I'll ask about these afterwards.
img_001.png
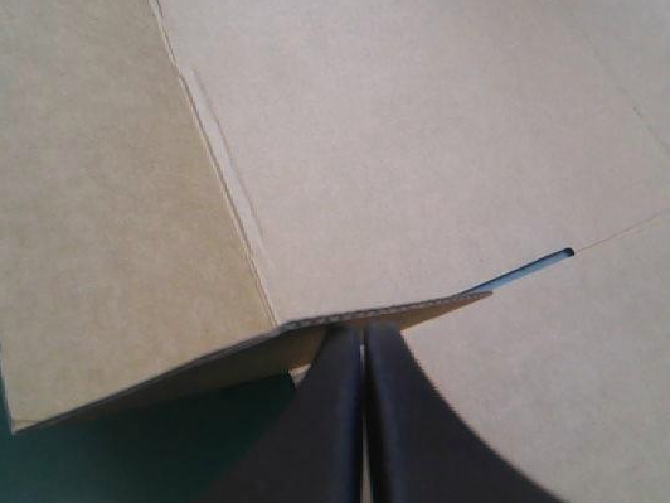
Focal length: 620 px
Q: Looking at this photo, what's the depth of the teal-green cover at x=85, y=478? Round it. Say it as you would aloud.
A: nine inches
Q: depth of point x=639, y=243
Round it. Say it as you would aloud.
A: ten inches
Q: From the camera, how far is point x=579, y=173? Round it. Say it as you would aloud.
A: ten inches
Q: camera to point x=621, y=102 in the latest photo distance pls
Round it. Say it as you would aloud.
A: ten inches
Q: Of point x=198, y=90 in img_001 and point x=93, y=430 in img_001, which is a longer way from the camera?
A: point x=198, y=90 in img_001
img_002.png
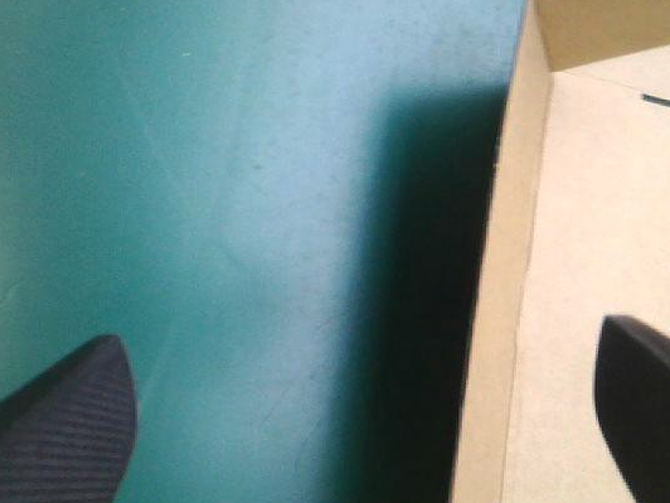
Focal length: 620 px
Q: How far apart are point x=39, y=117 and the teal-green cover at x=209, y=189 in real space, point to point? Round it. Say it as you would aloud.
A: three inches
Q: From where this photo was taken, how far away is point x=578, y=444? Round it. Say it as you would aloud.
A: thirteen inches
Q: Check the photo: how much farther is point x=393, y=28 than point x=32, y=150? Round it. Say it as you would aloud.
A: two inches
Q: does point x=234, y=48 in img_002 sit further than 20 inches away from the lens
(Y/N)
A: N
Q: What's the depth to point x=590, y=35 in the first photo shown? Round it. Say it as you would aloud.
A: eleven inches
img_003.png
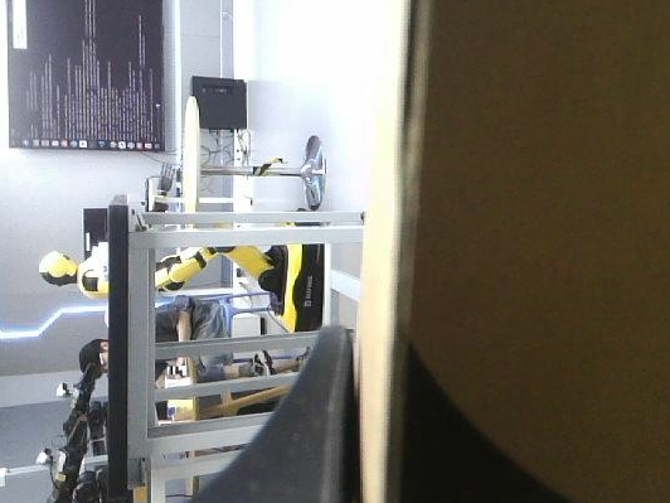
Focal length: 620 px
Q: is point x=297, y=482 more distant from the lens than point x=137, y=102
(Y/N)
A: N
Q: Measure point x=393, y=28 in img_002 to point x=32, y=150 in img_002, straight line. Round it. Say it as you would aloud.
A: seven inches
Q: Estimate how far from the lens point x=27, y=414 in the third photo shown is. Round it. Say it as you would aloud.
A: one hundred sixty-one inches
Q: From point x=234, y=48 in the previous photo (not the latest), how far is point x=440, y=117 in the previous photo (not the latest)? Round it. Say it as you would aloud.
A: four inches
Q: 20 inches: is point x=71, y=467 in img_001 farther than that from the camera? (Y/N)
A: N
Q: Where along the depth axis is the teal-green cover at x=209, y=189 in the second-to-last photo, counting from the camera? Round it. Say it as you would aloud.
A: eleven inches
